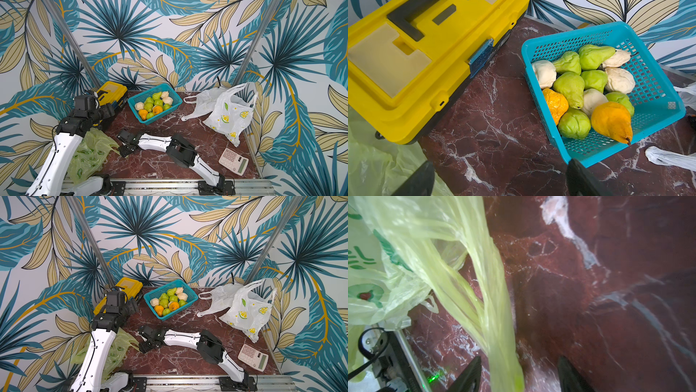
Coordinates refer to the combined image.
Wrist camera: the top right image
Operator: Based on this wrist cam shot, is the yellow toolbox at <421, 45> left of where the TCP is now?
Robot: yes
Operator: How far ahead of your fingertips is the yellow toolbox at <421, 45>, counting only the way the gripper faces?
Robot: approximately 0.168 m
